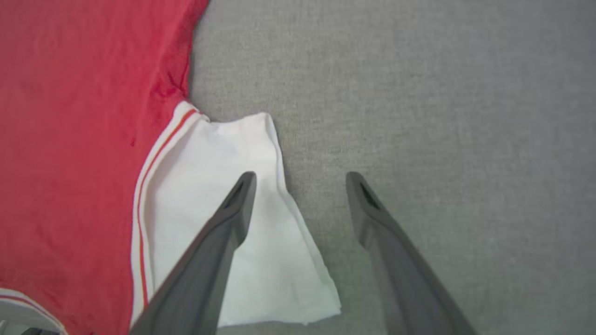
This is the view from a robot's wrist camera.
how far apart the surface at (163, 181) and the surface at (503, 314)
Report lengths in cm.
20.3 centimeters.
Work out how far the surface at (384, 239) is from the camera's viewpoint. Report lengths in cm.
7.2 centimeters.
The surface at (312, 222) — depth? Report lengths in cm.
13.1 centimeters.
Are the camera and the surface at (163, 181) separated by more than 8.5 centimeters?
Yes.
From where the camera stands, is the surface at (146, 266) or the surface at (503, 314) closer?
The surface at (503, 314).
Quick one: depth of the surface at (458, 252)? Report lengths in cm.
11.9 centimeters.
